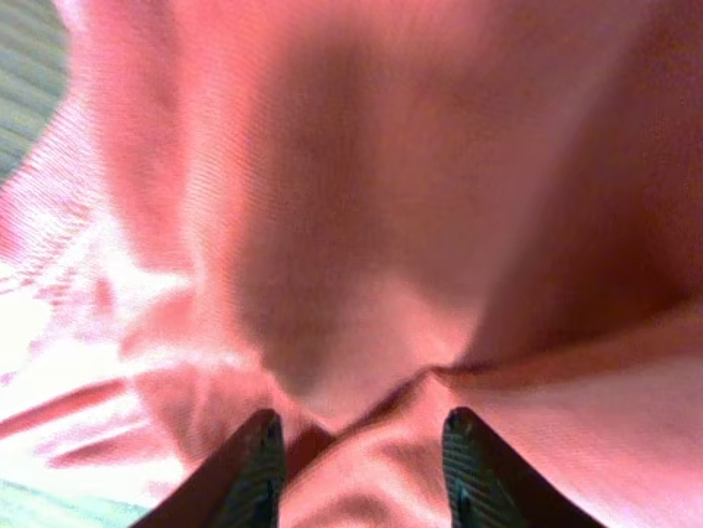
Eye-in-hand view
Which of pixel (547, 69) and pixel (406, 497) is at the greater distance from the camera? -> Pixel (406, 497)
Tell me the depth offset from pixel (198, 181) to pixel (103, 456). -> 0.026 metres
From where this photo was taken, how far away is pixel (525, 317)? -> 0.106 metres
